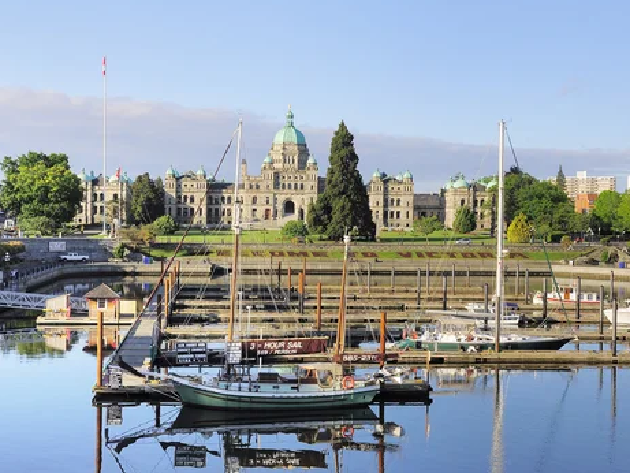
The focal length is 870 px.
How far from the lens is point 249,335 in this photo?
4924 centimetres

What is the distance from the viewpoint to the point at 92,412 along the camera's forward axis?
115 ft

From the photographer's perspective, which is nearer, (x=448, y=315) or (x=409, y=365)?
(x=409, y=365)

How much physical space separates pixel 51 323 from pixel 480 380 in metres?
28.8

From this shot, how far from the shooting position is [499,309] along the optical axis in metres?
47.2

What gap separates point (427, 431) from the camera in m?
33.9

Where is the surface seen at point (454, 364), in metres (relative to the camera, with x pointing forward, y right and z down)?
(45.58, 7.29, 6.69)

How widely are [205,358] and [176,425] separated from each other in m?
6.82

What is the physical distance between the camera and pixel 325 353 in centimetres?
4252

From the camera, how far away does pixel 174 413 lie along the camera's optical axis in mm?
35517

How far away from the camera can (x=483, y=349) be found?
157 ft

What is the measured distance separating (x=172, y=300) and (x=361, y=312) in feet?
45.5

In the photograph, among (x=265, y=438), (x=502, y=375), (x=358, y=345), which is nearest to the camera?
(x=265, y=438)

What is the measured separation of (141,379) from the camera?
37150 mm

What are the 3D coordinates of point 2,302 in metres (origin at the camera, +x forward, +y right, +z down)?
(61.11, -22.33, 4.74)

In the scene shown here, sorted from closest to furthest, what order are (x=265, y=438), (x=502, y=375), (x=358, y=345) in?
(x=265, y=438), (x=502, y=375), (x=358, y=345)

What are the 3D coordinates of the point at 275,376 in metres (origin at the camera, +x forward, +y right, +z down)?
(36.73, -1.69, 5.95)

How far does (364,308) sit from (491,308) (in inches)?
382

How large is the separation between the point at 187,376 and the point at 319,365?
25.5ft

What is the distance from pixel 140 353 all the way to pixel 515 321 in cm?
2440

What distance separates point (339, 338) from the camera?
4098cm

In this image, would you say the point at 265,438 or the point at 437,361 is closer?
the point at 265,438

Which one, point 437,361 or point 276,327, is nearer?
point 437,361
